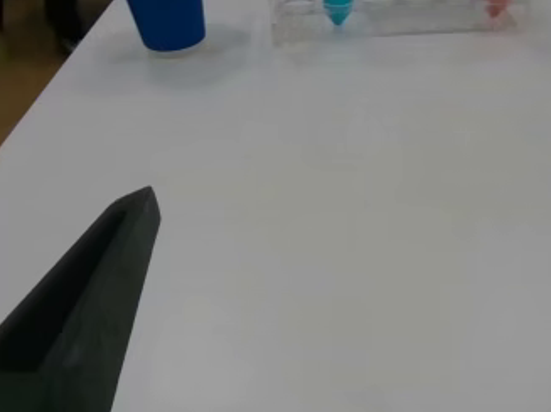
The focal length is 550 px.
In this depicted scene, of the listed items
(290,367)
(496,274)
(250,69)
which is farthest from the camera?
(250,69)

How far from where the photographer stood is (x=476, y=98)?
0.42 metres

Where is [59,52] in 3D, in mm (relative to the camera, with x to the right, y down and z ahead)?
(-877, -626, 2336)

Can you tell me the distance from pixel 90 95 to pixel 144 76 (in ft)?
0.16

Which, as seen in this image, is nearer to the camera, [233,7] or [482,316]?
[482,316]

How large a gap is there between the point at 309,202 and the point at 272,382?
0.419ft

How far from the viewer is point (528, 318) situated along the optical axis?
0.843ft

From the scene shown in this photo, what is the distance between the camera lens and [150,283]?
0.30 meters

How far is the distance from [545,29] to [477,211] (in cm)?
28.1

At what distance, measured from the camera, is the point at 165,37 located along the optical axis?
1.663 feet

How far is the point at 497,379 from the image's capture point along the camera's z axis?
234 millimetres

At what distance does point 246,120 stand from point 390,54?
0.16 metres

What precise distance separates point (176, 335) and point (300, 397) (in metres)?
0.07

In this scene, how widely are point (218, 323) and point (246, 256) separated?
4.8 cm

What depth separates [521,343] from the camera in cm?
24.7

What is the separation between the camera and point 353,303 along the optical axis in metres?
0.28

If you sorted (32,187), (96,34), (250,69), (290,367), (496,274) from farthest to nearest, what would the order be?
1. (96,34)
2. (250,69)
3. (32,187)
4. (496,274)
5. (290,367)

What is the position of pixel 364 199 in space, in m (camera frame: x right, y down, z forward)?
(0.056, -0.004, 0.339)

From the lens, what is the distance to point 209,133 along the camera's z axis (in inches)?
16.29

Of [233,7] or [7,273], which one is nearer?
[7,273]

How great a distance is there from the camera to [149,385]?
25.4 cm

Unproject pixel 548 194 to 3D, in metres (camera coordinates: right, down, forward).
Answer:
(0.170, -0.007, 0.325)
